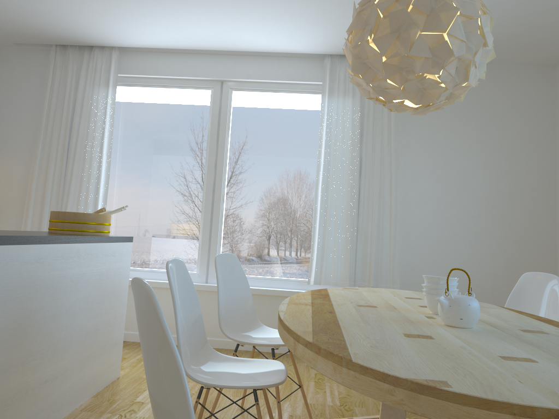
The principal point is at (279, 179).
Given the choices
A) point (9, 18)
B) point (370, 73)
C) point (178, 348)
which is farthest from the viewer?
point (9, 18)

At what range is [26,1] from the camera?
3758 mm

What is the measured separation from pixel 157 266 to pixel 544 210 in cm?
351

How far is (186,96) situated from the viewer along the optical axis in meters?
4.67

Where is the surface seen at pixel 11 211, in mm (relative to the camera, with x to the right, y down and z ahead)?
(-2520, 310, 4546)

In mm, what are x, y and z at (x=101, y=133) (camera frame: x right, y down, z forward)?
(-1679, -431, 4565)

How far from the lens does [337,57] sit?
14.7 feet

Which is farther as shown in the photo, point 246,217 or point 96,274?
point 246,217

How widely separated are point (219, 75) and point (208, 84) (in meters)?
0.15

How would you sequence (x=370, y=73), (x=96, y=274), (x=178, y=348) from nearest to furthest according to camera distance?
(x=178, y=348), (x=370, y=73), (x=96, y=274)

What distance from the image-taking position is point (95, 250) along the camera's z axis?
2816mm

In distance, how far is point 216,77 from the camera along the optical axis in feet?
15.0

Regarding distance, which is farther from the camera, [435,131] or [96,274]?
[435,131]

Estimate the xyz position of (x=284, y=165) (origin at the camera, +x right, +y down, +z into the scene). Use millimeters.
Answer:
(49, -131, 4533)

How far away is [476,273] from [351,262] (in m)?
1.10

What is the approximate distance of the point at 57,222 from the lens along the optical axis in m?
3.02

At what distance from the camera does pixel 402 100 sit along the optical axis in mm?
2087

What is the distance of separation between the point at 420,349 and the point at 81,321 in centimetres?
203

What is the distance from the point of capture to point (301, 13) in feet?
12.1

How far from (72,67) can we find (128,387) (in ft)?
9.91

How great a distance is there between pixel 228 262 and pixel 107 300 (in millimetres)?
853

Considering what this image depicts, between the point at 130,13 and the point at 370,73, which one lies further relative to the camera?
the point at 130,13

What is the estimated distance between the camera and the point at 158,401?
1043 millimetres
